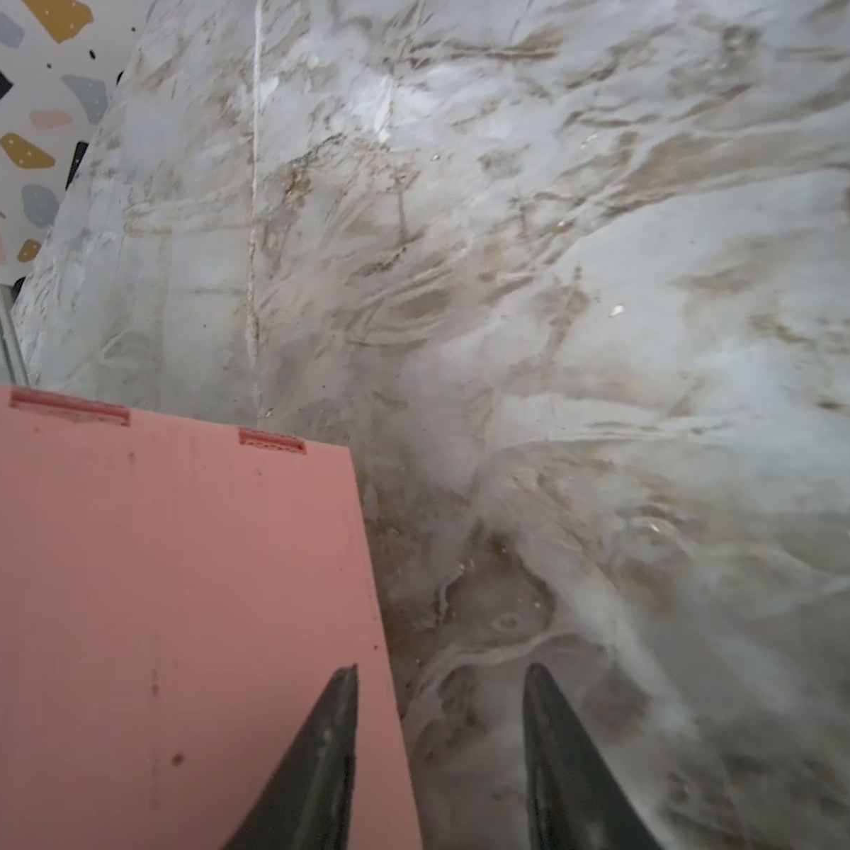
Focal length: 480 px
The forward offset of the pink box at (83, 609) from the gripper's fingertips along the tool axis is 0.3 in.
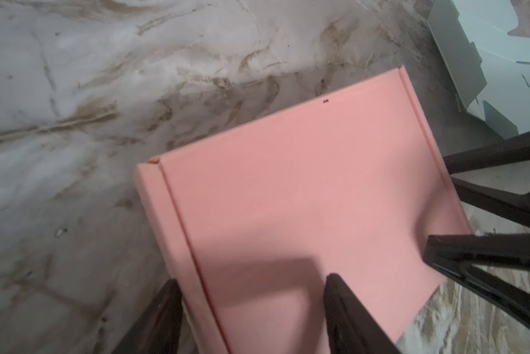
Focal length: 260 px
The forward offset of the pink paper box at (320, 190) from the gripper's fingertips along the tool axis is 1.1 in.
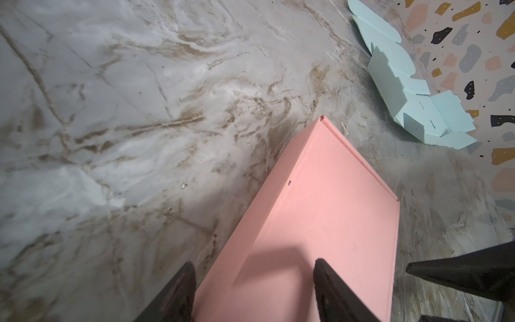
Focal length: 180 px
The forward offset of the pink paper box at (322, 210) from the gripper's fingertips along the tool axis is 1.2 in.
